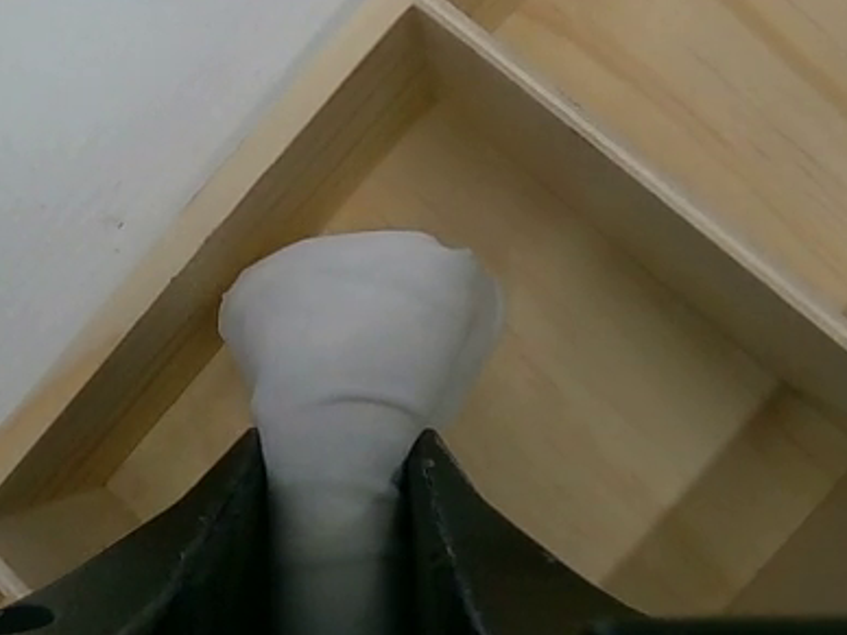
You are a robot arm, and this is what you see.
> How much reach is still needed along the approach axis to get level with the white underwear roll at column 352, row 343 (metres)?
0.007m
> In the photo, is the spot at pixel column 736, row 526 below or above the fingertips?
Below
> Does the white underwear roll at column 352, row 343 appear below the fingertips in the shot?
No
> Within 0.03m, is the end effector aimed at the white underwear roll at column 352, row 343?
Yes
